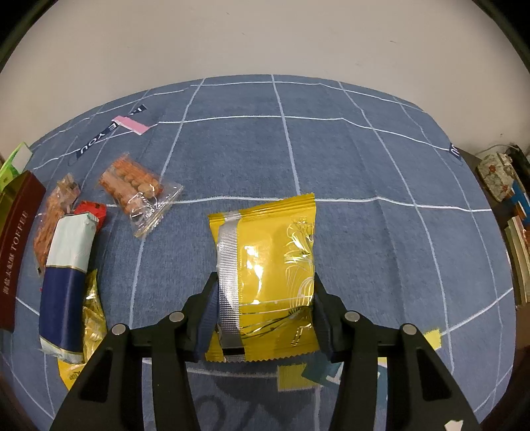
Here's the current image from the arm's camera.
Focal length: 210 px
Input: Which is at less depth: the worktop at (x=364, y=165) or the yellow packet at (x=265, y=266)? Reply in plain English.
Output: Weighing the worktop at (x=364, y=165) against the yellow packet at (x=265, y=266) for camera distance, the nearer is the yellow packet.
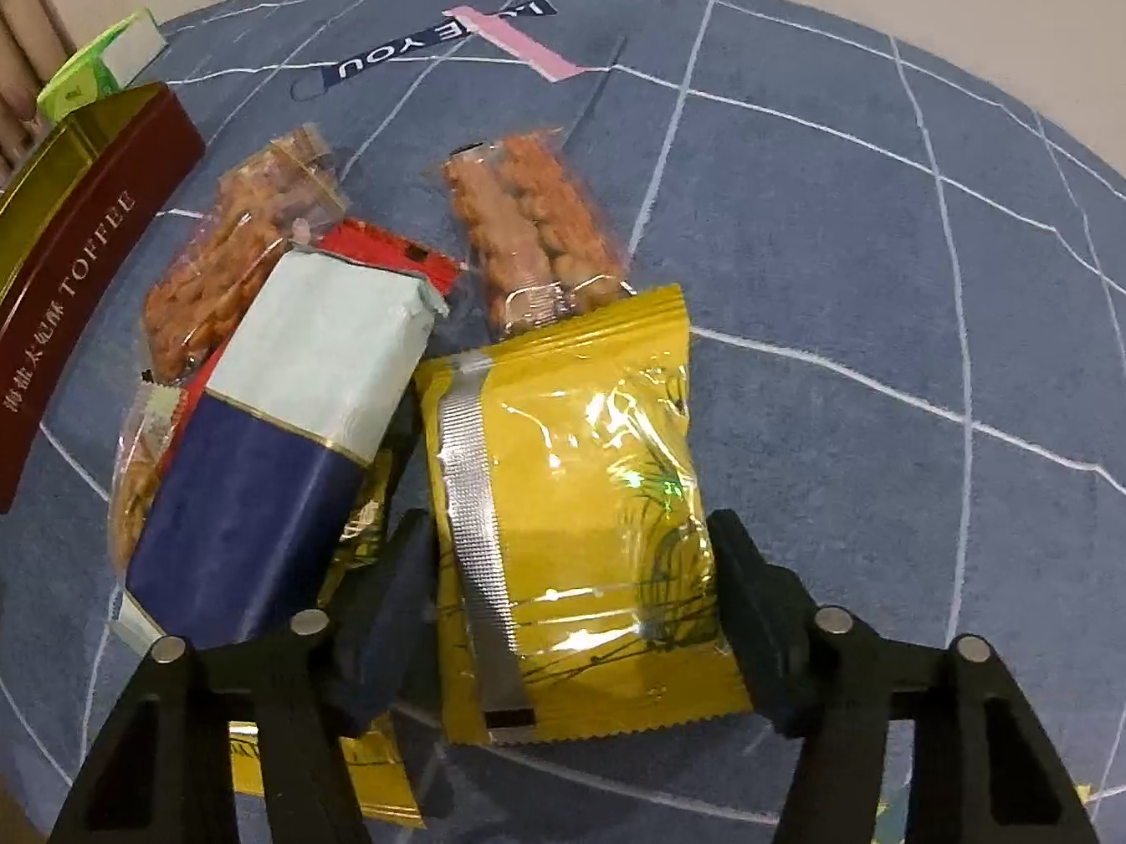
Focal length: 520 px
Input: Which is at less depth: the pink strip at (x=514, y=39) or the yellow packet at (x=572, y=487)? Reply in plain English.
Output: Weighing the pink strip at (x=514, y=39) against the yellow packet at (x=572, y=487) for camera distance, the nearer is the yellow packet.
